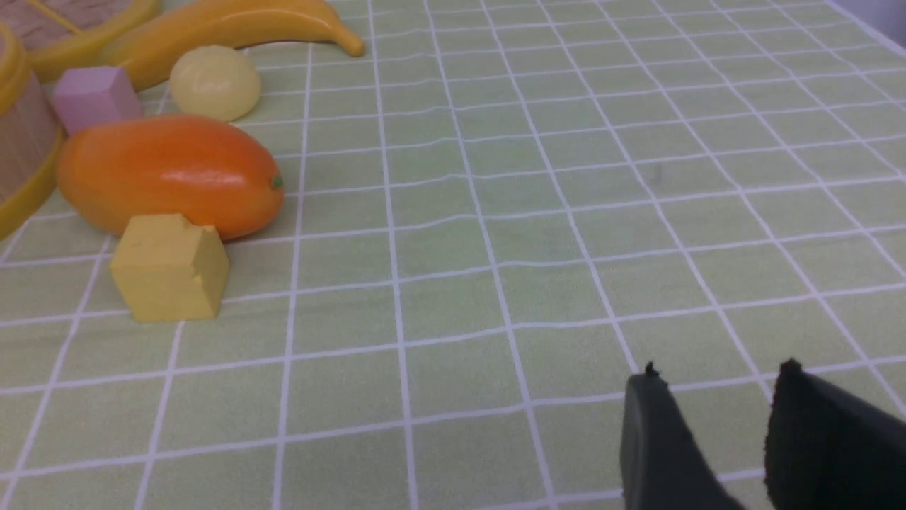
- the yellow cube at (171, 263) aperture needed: 2.0 inches
